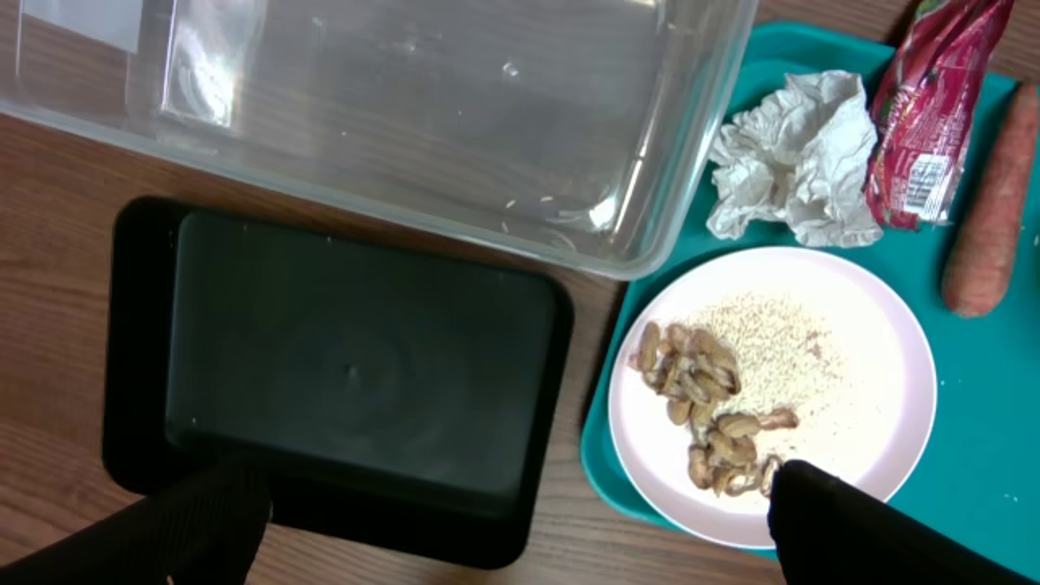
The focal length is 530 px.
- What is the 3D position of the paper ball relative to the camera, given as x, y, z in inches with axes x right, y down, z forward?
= (5.6, -2.8, 10.6)
